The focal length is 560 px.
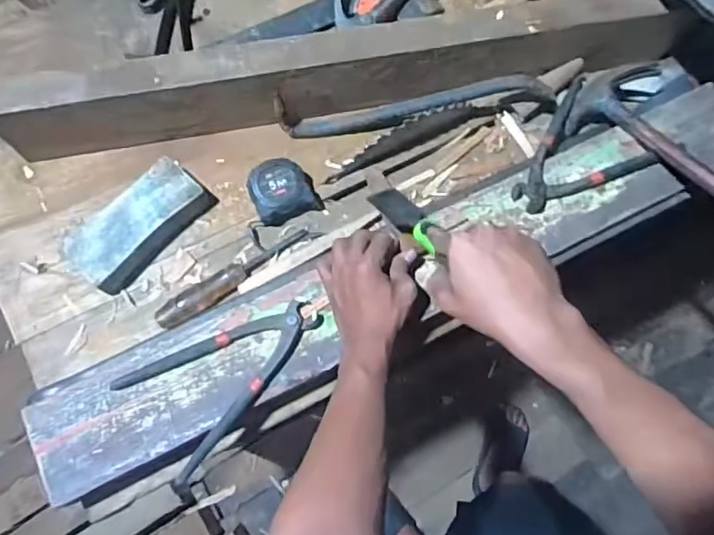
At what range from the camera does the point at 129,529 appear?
1.25m

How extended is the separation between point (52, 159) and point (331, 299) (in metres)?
0.38

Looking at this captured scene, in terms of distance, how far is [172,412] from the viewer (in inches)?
22.77

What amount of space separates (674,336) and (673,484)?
1.23m

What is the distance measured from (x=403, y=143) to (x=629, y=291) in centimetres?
94.5

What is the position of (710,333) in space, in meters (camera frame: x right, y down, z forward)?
(0.900, 0.170, 1.443)

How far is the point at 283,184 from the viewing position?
0.67m

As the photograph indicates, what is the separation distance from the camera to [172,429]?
57.3 centimetres

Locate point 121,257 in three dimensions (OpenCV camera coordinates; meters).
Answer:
(-0.267, -0.011, 0.632)

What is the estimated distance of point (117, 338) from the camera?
641 millimetres

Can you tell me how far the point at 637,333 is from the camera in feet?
4.78

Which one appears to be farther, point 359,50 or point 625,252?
point 625,252

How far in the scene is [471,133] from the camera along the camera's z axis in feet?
2.43

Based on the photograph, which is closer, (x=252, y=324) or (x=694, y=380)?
(x=252, y=324)

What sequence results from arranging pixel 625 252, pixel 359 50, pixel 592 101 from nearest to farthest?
pixel 359 50
pixel 592 101
pixel 625 252

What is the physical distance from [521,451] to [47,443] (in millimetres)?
1141

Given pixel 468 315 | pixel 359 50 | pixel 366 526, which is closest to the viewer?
pixel 366 526

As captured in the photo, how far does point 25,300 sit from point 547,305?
0.58 meters

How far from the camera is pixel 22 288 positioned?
0.66 m

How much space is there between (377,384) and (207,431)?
0.20 meters

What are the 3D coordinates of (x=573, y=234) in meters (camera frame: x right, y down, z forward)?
(0.248, -0.037, 0.649)

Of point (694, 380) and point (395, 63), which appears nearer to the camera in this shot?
point (395, 63)

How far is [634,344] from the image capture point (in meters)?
1.47
